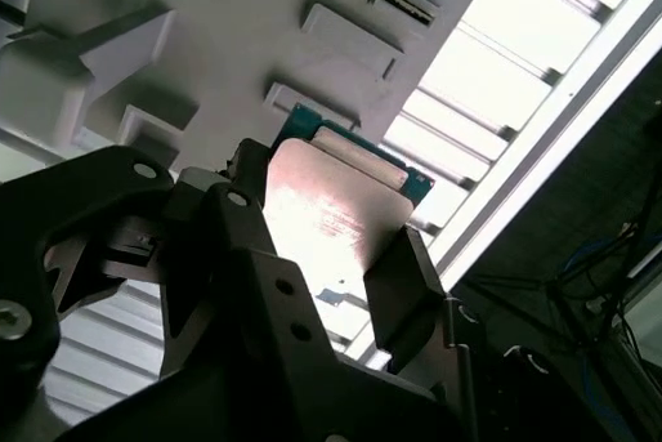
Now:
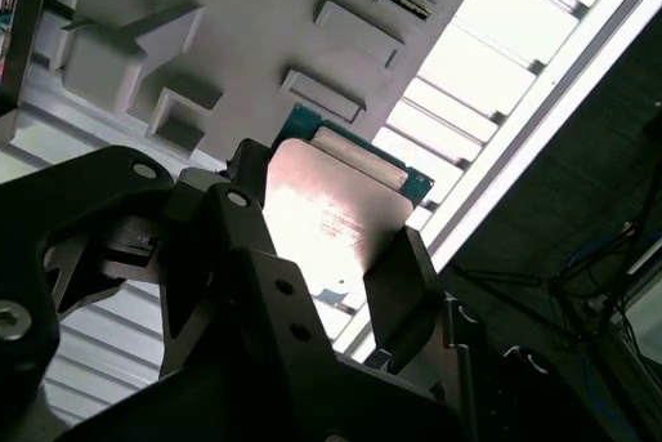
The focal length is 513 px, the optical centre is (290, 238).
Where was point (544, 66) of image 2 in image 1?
[560, 76]
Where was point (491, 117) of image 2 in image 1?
[500, 133]
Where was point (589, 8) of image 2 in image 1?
[612, 11]
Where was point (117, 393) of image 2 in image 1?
hidden
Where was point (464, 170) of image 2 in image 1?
[469, 191]
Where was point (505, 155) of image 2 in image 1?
[515, 175]
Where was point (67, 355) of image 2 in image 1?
hidden
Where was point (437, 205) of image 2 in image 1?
[441, 228]
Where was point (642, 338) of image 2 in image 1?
[641, 341]
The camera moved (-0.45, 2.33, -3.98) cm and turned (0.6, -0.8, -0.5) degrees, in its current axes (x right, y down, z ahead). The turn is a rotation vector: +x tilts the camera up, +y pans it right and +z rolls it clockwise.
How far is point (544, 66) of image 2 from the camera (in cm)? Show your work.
Same point in image 1: (560, 76)
Lens distortion: small
With the camera's turn undone = (560, 76) rotated by (-0.6, 0.8, 0.5) degrees = (570, 83)
Shift in x = 570 − 544 = 26 px
Pixels from centre = 570 − 290 = 280 px
Depth = (focal length × move right − pixels from centre × move ahead) / shift = (513 × (-0.45) − 280 × (-3.98)) / 26 = (-230.85 − (-1114.4)) / 26 = 883.55 / 26 = 34.0 cm
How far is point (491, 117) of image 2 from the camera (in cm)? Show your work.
Same point in image 1: (500, 133)
Lens distortion: small
With the camera's turn undone = (500, 133) rotated by (-0.6, 0.8, 0.5) degrees = (509, 140)
Shift in y = 140 − 117 = 23 px
Pixels from centre = 140 − 238 = -98 px
Depth = (focal length × move down − pixels from centre × move ahead) / shift = (513 × 2.33 − (-98) × (-3.98)) / 23 = (1195.29 − 390.04) / 23 = 805.25 / 23 = 35.0 cm
